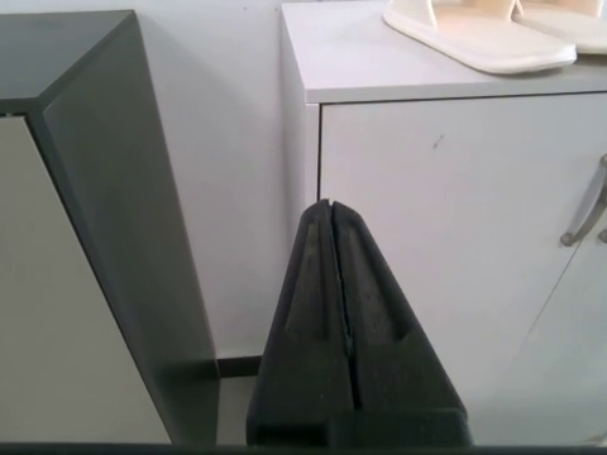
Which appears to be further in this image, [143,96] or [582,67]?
[143,96]

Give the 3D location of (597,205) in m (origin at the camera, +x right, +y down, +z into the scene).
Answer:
(0.213, -0.016, 0.299)

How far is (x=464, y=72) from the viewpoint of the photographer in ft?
0.795

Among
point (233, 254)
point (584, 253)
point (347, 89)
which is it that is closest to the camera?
point (347, 89)

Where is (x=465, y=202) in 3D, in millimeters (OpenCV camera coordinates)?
(116, -18, 297)

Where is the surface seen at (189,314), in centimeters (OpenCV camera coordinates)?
(-17.0, 12.9, 61.1)

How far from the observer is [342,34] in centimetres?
30.8

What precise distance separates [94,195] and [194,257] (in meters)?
0.396

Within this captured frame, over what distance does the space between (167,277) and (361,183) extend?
30.6 centimetres

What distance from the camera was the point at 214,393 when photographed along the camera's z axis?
82.7 cm

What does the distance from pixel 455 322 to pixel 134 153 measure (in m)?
0.358

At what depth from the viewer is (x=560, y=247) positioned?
35.1 cm

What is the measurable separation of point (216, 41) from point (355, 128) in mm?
265

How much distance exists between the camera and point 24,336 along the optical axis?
1.126ft

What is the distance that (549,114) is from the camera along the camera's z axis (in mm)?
249

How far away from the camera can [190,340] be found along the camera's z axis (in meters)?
0.604

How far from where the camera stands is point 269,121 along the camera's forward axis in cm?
50.6

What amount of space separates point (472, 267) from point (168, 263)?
0.338m

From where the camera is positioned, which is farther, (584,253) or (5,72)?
(584,253)

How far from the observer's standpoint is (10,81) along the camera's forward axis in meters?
0.235

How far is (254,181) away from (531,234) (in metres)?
0.349

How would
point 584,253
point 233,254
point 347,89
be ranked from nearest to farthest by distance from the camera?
point 347,89 → point 584,253 → point 233,254

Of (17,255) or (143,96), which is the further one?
(143,96)
